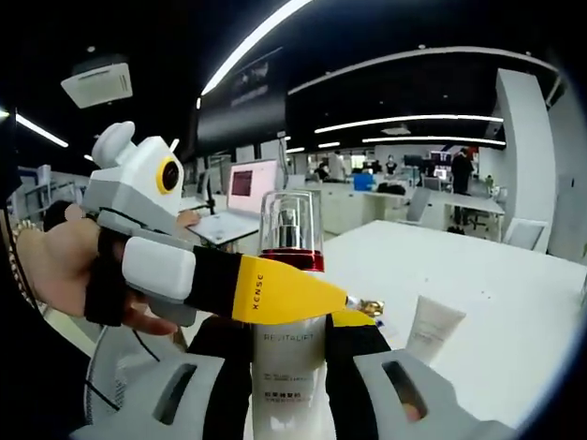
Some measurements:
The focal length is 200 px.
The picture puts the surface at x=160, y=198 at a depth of 119 mm.
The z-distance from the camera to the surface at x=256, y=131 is 631 mm.
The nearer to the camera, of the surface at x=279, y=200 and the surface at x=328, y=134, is the surface at x=279, y=200.
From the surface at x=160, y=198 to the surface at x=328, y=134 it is 5821 mm.
